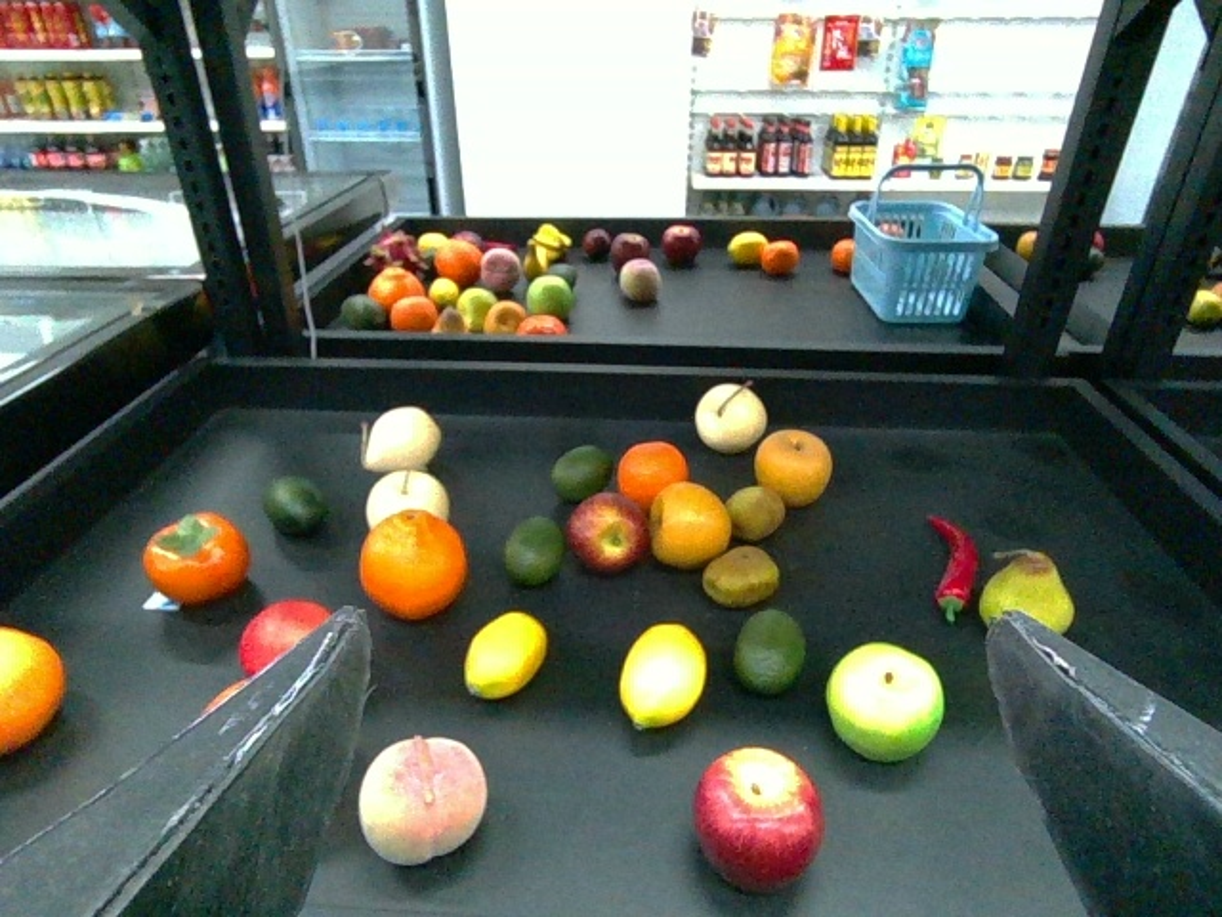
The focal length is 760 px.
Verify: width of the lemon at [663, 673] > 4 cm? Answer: yes
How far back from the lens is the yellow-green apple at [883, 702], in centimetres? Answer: 55.6 cm
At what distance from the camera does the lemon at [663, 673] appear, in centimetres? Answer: 58.5 cm
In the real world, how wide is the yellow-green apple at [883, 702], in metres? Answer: 0.086 m
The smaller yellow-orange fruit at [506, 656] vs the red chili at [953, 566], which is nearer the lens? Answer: the smaller yellow-orange fruit
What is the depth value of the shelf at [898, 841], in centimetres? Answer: 51.8 cm
